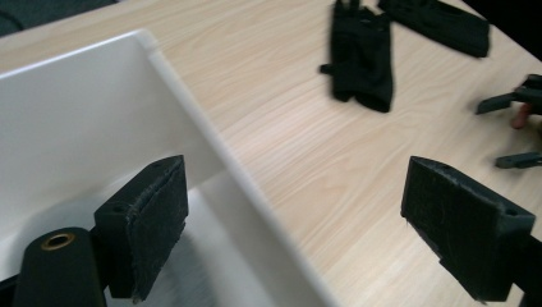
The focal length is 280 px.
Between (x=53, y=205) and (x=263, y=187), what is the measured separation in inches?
7.35

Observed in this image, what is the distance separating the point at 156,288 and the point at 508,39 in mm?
643

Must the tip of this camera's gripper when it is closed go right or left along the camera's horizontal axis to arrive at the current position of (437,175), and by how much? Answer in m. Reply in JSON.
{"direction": "right", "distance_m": 0.037}

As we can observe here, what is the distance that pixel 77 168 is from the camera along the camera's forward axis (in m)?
0.222

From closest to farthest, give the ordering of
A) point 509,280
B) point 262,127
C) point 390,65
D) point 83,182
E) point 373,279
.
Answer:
point 509,280 → point 83,182 → point 373,279 → point 262,127 → point 390,65

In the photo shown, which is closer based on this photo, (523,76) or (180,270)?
(180,270)

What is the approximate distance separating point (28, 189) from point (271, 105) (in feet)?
0.784

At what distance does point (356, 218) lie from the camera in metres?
0.292

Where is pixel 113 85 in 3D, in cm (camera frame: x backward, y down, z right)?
(-18.7, -4.7, -10.7)

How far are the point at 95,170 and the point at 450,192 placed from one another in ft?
0.840

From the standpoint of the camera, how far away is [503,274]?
6.3 cm

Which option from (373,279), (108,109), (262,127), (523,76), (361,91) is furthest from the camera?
(523,76)

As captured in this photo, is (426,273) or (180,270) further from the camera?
(426,273)

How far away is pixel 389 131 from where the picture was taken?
0.349 metres

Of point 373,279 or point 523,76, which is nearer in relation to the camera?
point 373,279

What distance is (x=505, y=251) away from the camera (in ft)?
0.202

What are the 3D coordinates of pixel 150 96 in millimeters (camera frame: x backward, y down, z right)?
(-211, -44, -92)

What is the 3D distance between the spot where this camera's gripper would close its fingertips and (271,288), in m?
0.162

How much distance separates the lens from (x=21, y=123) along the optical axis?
0.554 ft

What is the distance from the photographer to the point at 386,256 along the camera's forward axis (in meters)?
0.280

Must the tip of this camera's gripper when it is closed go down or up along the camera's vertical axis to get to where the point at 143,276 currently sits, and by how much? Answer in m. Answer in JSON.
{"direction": "down", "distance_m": 0.022}

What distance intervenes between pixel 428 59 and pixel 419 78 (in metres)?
0.049

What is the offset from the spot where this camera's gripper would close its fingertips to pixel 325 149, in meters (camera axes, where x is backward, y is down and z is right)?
(-0.207, -0.013, 0.053)

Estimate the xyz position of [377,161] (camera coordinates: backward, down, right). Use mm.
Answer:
(-326, 9, 125)

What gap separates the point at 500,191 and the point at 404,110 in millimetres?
150

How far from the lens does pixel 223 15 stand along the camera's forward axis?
38.5 cm

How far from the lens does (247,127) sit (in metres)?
0.316
